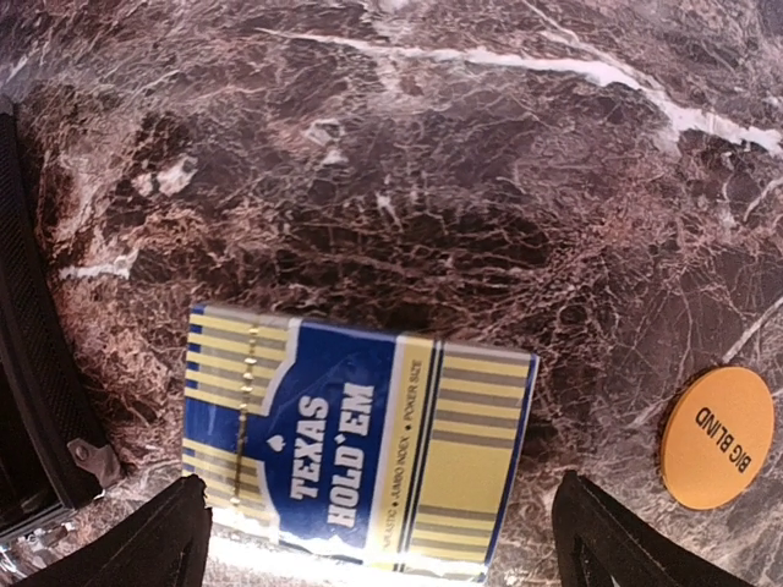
1. is the orange big-blind button on the gripper's right side
yes
2. Estimate how much forward motion is left before the fingertips draw even with the blue-yellow card deck.
~1.1 cm
3. How much should the claw move across and up or down to aim at the blue-yellow card deck?
right by 0.1 cm / up by 1.4 cm
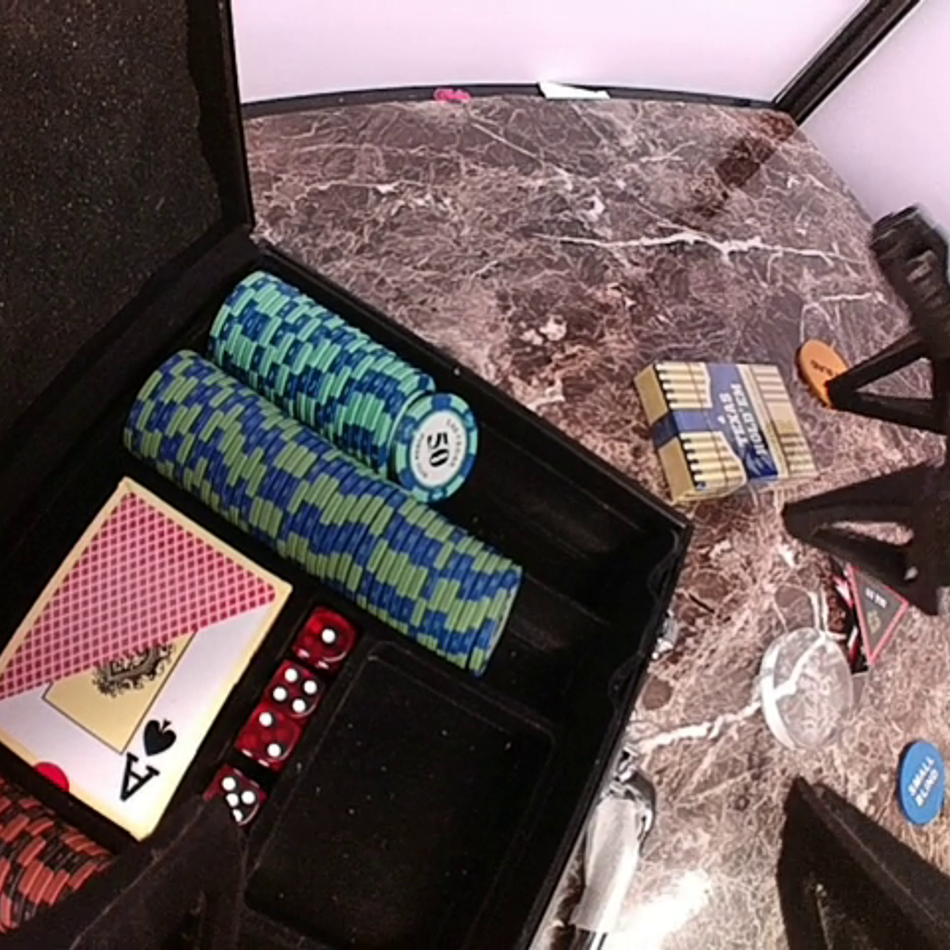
4. is the blue button on the gripper's right side
yes
5. Estimate how much forward motion is left before the fingertips draw even with the blue button.
~14.8 cm
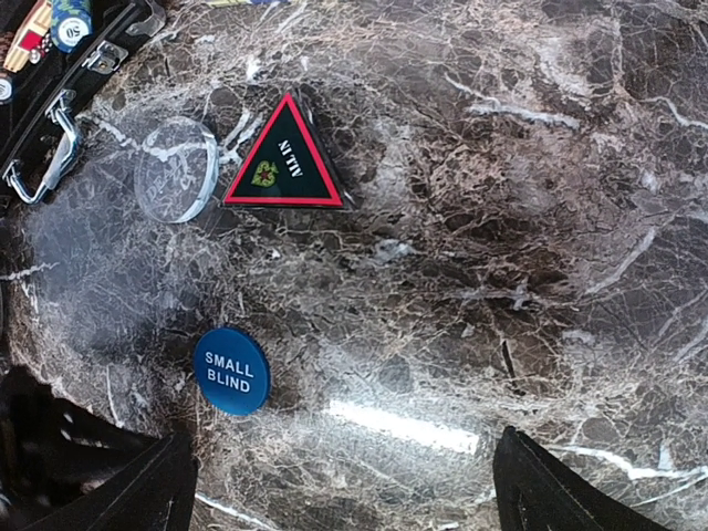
6. is the blue button on the gripper's right side
no
7. Estimate how much forward motion is left before the fingertips draw even with the blue button.
~8.3 cm
